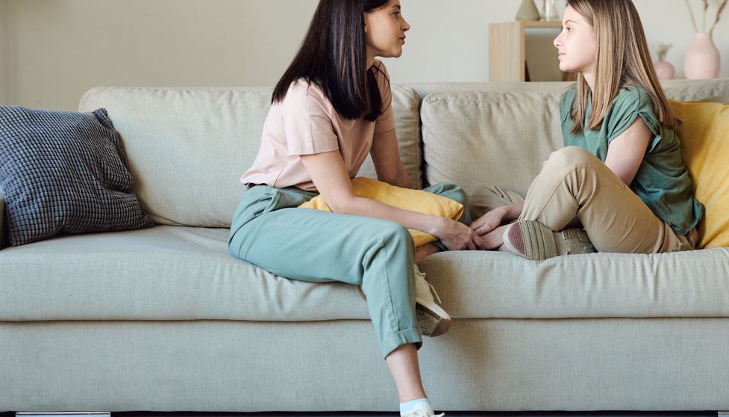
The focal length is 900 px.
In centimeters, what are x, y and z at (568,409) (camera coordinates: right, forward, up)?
(43, 187, -42)

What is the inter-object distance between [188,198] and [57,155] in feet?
1.22

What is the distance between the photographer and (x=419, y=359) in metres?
1.87

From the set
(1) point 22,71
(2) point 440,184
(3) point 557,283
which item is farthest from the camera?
(1) point 22,71

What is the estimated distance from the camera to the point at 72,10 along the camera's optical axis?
399 cm

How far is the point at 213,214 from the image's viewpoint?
2.43 meters

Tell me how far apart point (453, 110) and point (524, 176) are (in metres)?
0.26

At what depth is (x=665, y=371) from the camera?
1.84 meters

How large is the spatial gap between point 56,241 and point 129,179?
38 cm

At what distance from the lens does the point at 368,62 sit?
2036mm

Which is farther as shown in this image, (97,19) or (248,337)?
(97,19)

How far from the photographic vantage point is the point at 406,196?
2.04 m

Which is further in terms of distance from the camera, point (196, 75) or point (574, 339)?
point (196, 75)

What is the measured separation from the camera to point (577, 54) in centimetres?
208

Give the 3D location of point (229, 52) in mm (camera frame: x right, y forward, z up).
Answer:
(-611, 4113, 705)

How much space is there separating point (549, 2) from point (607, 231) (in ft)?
7.92

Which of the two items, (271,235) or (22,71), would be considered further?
(22,71)

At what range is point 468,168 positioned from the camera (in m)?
2.39

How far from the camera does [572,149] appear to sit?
186 cm

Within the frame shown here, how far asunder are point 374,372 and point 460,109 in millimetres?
868

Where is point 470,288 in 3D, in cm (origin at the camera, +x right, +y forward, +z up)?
(22, 183, -16)

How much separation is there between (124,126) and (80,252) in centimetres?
66

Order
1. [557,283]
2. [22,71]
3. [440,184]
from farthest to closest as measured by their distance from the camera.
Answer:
1. [22,71]
2. [440,184]
3. [557,283]
